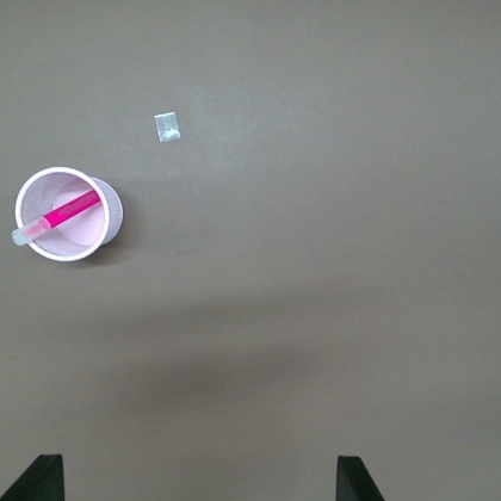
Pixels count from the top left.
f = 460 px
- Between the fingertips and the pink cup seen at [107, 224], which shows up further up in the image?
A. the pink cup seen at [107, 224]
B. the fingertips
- A
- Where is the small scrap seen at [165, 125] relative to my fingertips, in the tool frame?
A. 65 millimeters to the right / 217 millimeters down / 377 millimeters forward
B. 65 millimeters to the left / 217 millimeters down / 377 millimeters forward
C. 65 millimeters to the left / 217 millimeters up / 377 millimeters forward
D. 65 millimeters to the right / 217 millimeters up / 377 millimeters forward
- C
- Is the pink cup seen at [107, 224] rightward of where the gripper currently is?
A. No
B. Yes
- A
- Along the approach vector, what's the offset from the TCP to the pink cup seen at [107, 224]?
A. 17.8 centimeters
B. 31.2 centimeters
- B
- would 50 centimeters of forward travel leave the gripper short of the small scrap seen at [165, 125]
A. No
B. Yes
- A
